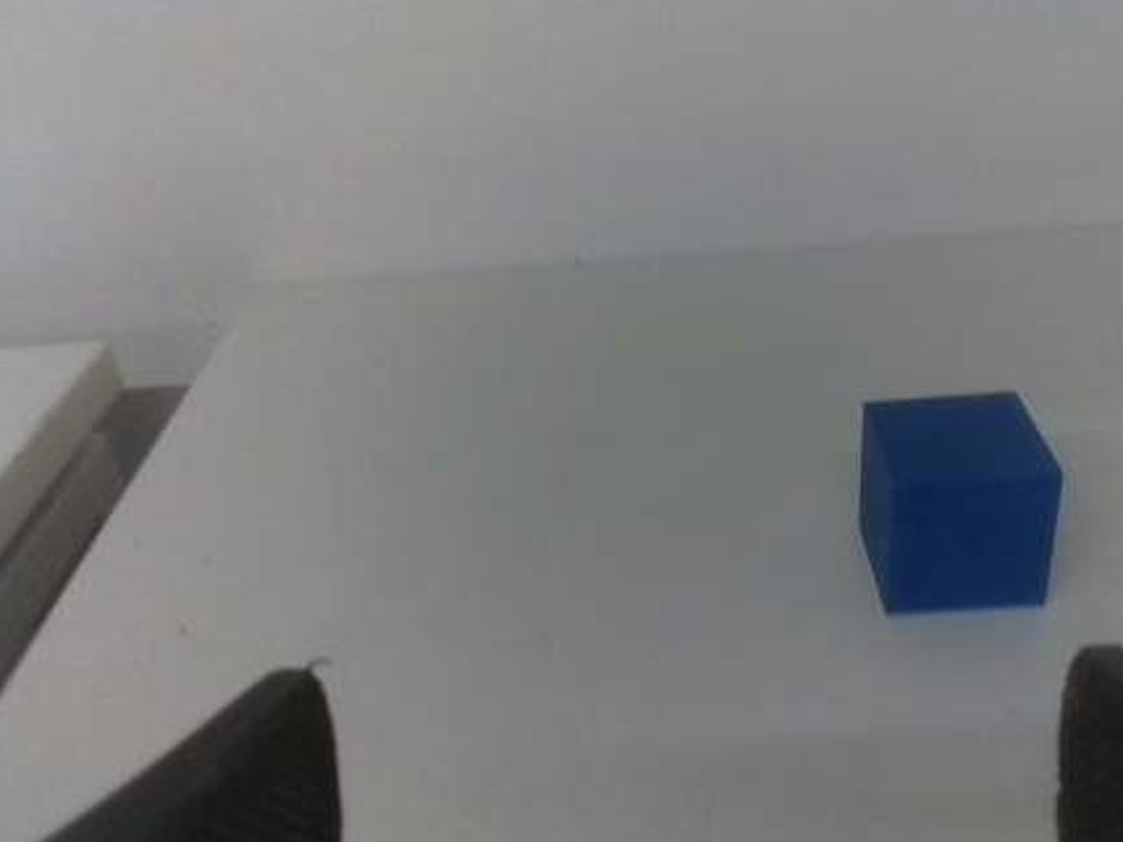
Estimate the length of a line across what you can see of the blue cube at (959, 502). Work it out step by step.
True size ≈ 6.8 cm
Endpoints: (954, 397), (966, 609)
Size in the image = sqrt((966 - 954)^2 + (609 - 397)^2) = 212 px
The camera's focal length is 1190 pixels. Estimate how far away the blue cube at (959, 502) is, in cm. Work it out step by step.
Depth = focal length * true size / size in the image = 1190 * 6.8 / 212 = 38.2 cm
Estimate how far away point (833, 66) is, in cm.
57.3
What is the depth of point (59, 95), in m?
0.567
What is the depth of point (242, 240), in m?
0.608
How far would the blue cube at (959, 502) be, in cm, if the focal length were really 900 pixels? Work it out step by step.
Depth = focal length * true size / size in the image = 900 * 6.8 / 212 = 28.9 cm
